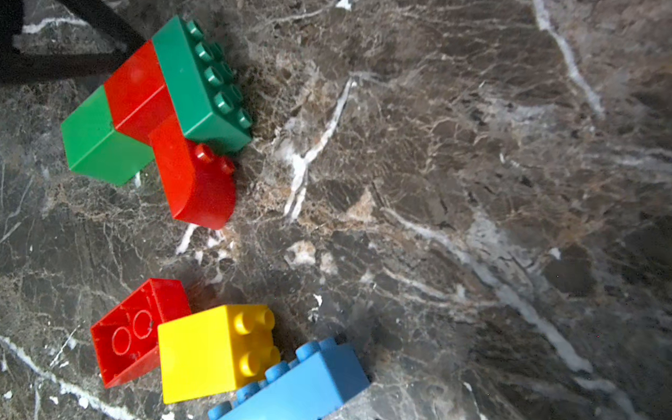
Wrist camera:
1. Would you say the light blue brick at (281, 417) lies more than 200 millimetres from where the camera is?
No
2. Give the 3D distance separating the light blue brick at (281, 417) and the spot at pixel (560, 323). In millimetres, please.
Around 107 millimetres, point to point.
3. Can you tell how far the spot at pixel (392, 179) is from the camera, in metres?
I'd estimate 0.164 metres.
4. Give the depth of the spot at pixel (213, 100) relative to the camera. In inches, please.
Approximately 7.0 inches.
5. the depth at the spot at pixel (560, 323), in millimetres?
Close to 128 millimetres.
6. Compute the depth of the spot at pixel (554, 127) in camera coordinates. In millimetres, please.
142 millimetres.
